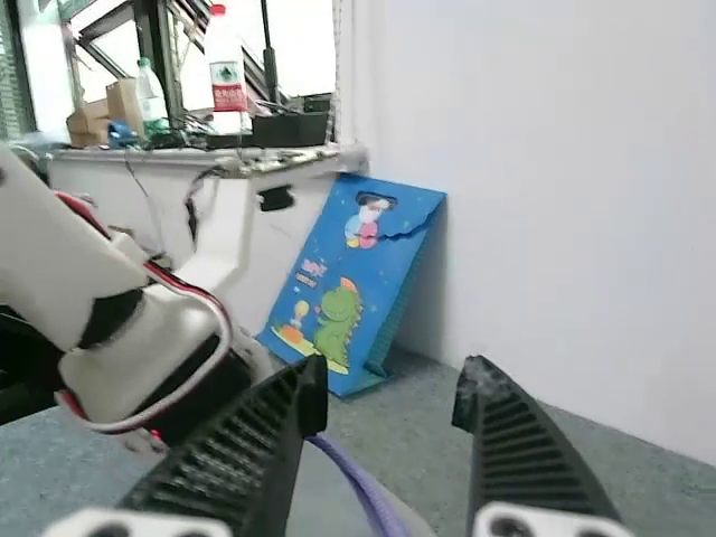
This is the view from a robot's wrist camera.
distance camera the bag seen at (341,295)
62.0 cm

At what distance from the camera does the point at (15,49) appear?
206.5 cm

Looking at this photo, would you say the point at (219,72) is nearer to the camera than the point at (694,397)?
no

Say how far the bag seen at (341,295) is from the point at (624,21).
39.8 cm

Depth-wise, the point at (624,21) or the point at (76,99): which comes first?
the point at (624,21)

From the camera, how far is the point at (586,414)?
51.7 cm

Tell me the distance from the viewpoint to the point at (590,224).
47.7 cm

